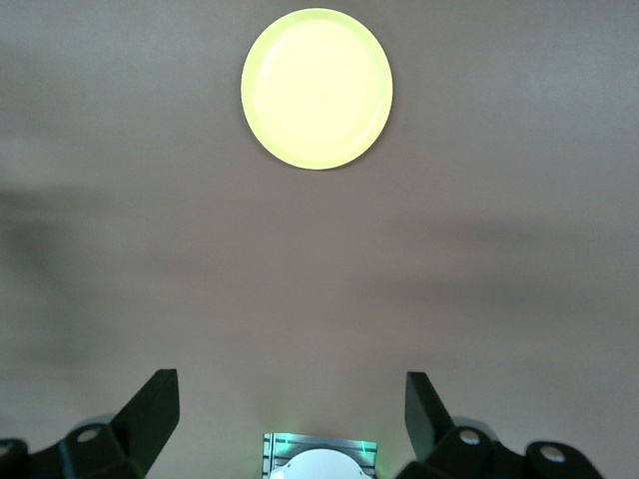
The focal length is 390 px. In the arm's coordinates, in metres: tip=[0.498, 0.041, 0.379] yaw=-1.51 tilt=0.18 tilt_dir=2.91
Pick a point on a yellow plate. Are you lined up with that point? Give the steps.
Yellow plate: pixel (316, 75)
Spot straight below the gripper: (325, 205)
Offset right in the picture ≈ -0.011 m
Offset up in the picture ≈ 0.166 m
Picture right, in the arm's axes = (cos(yaw), sin(yaw)) = (cos(-1.51), sin(-1.51)) = (0.061, -0.998)
Picture up, in the arm's axes = (-sin(yaw), cos(yaw)) = (0.998, 0.061)
Move = offset right × picture right + offset up × picture up = -0.011 × (0.061, -0.998) + 0.166 × (0.998, 0.061) = (0.165, 0.021) m
Target = tip + move = (0.498, 0.041) + (0.165, 0.021) = (0.663, 0.062) m
Length of the move = √(0.165² + 0.021²) = 0.166 m
Lined up (within 0.02 m)? 0.166 ≥ 0.02, so no
